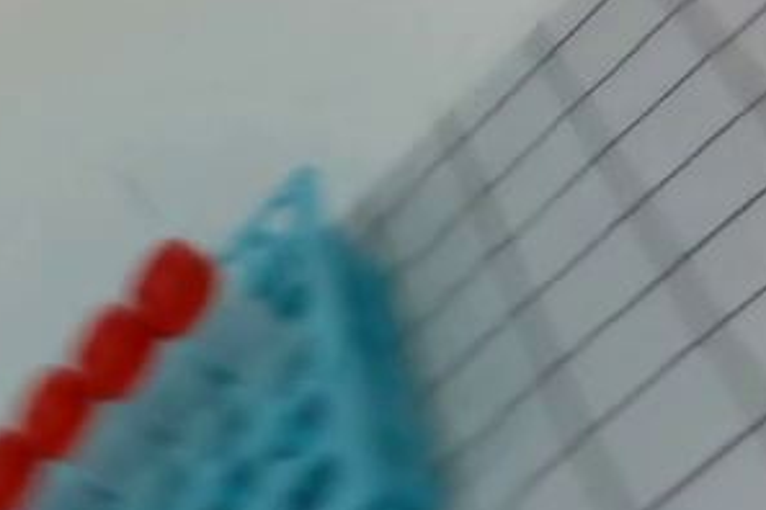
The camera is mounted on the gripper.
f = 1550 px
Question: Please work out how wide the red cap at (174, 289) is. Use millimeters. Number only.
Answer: 20

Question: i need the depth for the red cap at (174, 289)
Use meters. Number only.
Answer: 0.402

